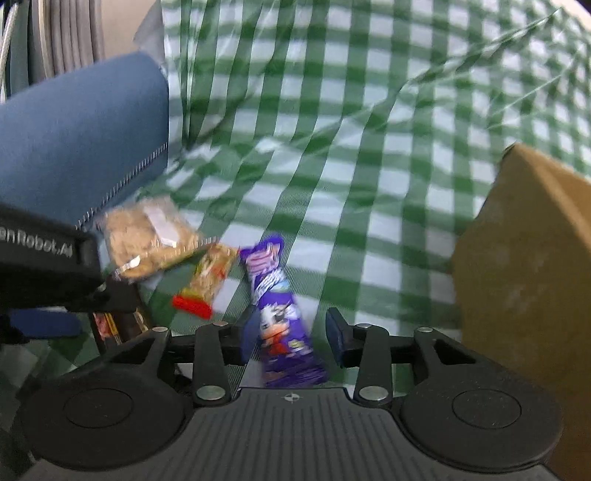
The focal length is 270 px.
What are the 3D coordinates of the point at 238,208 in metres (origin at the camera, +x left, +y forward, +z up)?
(0.052, 0.258, 0.037)

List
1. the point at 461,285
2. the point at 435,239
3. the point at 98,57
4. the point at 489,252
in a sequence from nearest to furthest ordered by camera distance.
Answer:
the point at 489,252 < the point at 461,285 < the point at 435,239 < the point at 98,57

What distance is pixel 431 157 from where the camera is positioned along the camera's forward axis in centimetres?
28.3

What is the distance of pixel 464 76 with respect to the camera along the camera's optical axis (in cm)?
29.0

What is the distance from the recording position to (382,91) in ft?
1.091

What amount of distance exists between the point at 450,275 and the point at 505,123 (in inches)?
10.65

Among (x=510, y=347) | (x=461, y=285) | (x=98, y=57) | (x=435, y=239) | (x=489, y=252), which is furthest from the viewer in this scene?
(x=98, y=57)

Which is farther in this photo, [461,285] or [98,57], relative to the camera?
[98,57]

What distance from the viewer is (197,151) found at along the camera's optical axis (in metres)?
0.364

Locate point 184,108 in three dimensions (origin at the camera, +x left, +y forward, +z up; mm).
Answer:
(136, 295, 173)

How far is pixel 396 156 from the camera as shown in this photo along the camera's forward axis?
28.7 centimetres

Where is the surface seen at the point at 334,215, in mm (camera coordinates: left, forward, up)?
(-40, 262, 31)

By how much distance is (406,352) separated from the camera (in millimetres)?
85

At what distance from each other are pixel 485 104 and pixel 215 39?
0.388 m

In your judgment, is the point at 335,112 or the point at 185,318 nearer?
the point at 185,318

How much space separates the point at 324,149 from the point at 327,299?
0.597ft

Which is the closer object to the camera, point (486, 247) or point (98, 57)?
point (486, 247)

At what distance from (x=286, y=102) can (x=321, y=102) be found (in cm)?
5.0

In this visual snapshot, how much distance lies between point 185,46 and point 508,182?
1.236 feet

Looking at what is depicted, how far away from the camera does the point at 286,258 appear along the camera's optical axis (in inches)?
8.87

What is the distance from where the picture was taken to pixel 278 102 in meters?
0.358

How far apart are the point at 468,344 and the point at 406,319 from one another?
0.054 metres

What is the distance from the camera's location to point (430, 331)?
85mm
